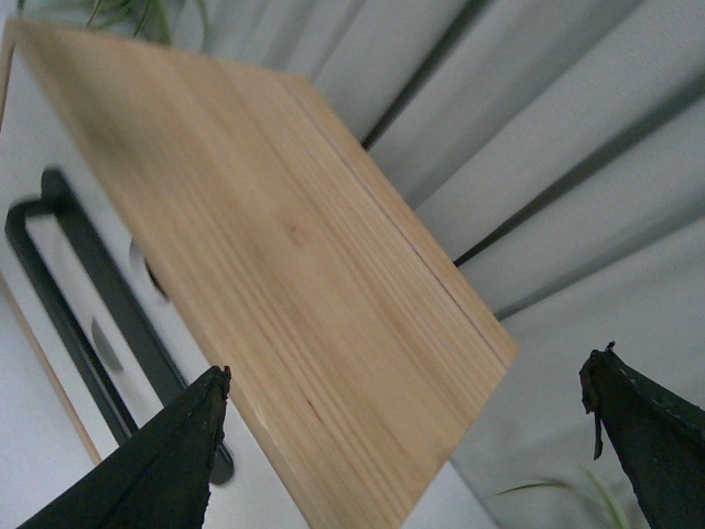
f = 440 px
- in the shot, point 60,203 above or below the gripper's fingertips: Above
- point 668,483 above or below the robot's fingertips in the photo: Below
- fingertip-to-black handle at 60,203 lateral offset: Left 7.1 inches
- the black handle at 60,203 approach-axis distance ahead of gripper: 6.4 inches
